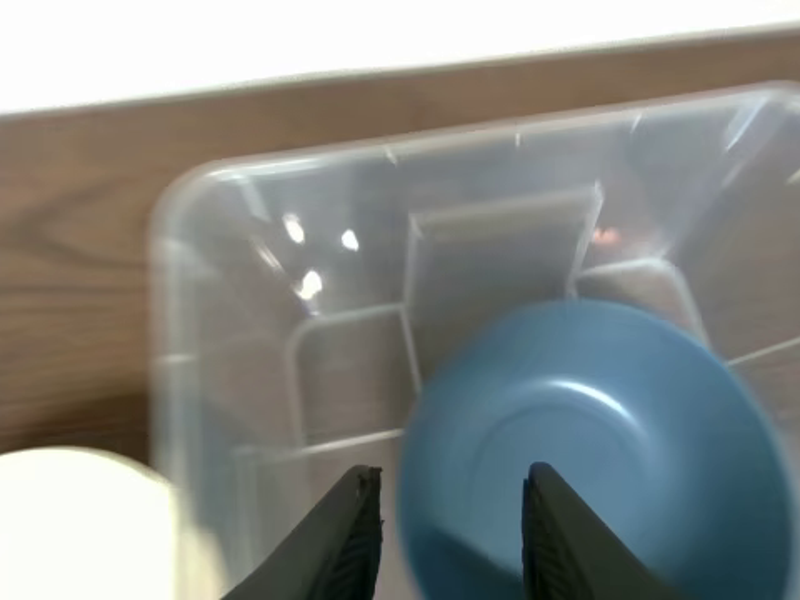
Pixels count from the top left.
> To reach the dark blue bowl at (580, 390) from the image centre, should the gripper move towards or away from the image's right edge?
towards
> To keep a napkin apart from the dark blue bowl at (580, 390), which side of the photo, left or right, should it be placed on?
left
